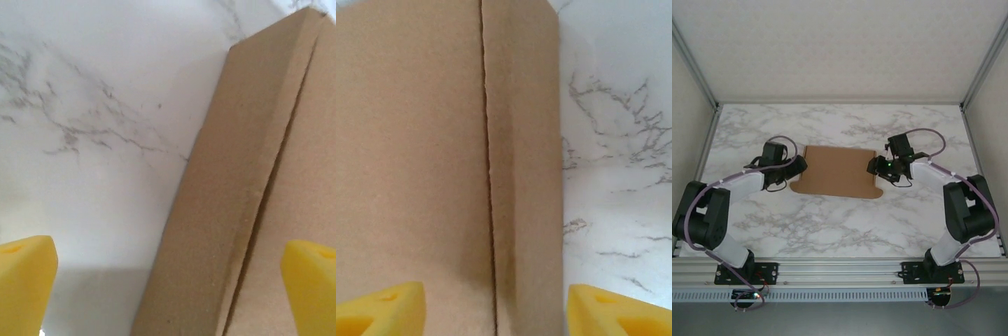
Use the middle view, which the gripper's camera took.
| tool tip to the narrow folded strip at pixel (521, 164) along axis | 19 millimeters |
